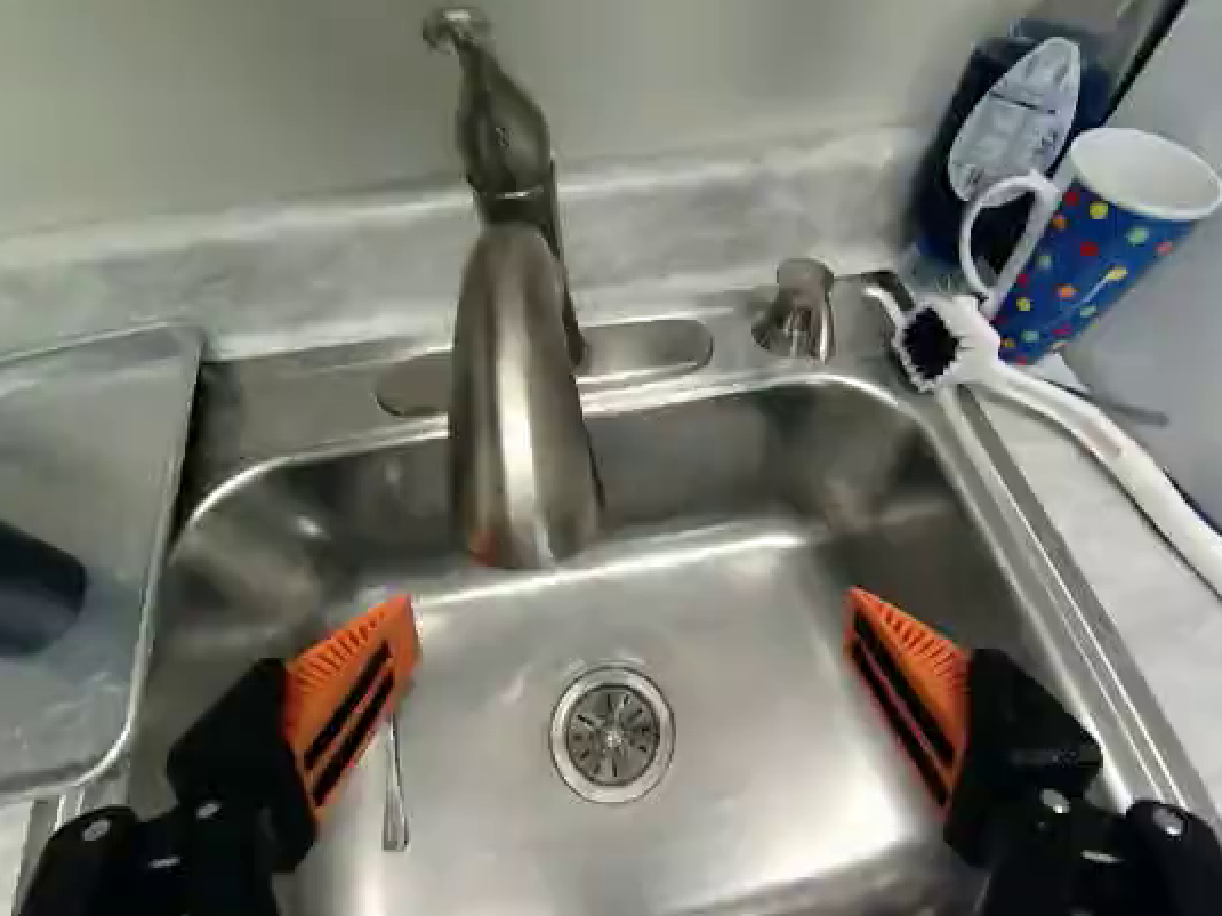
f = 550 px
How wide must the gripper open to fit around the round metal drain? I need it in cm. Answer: roughly 11.2 centimetres
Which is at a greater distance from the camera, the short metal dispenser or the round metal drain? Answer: the round metal drain
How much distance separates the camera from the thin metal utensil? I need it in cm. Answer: roughly 47.9 centimetres
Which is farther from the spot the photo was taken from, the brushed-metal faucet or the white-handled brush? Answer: the white-handled brush
